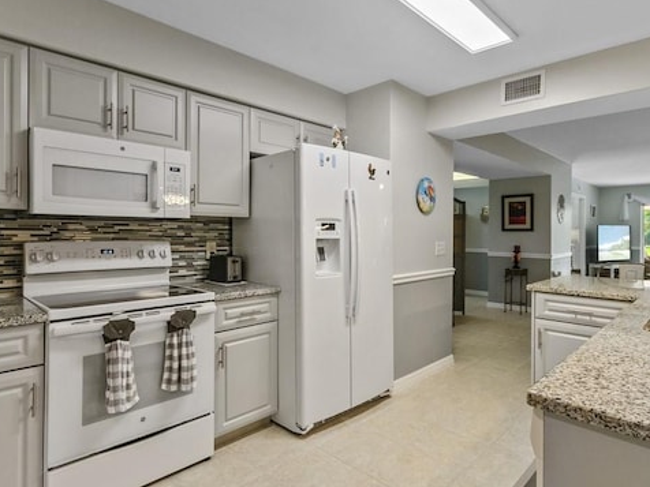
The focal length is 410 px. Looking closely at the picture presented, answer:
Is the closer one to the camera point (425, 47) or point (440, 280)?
point (425, 47)

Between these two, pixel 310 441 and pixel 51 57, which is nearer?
pixel 51 57

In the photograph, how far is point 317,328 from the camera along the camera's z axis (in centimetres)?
257

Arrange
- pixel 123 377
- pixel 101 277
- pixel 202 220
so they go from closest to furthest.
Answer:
pixel 123 377 < pixel 101 277 < pixel 202 220

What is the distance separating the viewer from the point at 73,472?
176cm

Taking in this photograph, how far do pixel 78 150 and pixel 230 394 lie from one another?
5.13 ft

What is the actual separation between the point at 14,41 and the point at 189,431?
2111mm

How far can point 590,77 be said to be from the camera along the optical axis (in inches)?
107

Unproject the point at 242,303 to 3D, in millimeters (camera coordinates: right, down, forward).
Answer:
(-502, 367, 2463)

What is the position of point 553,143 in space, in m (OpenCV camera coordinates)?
(3.09, -1.34, 5.54)

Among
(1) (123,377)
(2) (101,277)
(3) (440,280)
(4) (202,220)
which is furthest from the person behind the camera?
(3) (440,280)

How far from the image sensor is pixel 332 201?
2652mm

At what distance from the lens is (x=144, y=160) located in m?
2.29

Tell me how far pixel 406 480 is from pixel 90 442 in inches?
59.8

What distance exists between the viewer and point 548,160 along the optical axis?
637 centimetres

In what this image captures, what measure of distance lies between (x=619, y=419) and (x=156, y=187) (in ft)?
7.45

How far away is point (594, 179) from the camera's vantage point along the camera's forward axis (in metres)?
8.81

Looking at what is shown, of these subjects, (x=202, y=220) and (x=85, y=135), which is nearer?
(x=85, y=135)

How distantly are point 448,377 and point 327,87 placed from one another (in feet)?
8.76

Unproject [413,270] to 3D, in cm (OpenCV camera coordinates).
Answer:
(74, 23, 344)

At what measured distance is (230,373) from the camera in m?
2.40

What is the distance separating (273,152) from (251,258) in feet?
2.63

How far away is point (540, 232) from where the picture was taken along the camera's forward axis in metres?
6.52
